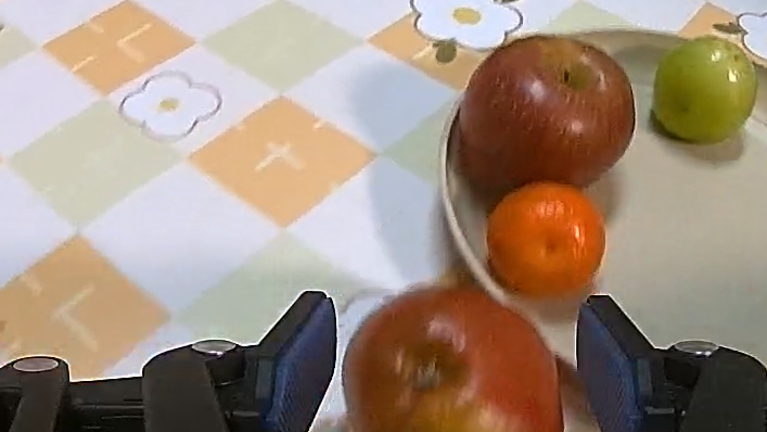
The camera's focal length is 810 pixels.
Which way, left or right, would the little orange at <544, 231> travel in the picture if someone kicked it straight at the green fruit at <706, 85>?

Right.

Shifting the little orange at <544, 231> which way, left or right in the camera view, would widen the horizontal gap between it and the green fruit at <706, 85>?

Left.

Which fits the blank to make this false, farther from or closer to: 'the green fruit at <706, 85> is ___ the camera than the red apple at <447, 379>'?

Closer to.

With equal real widths, which would appear wider in the image: the green fruit at <706, 85> or the red apple?

The red apple.

Scanning upward from the bottom edge of the image, which of the red apple or the green fruit at <706, 85> do you hit last?

The green fruit.

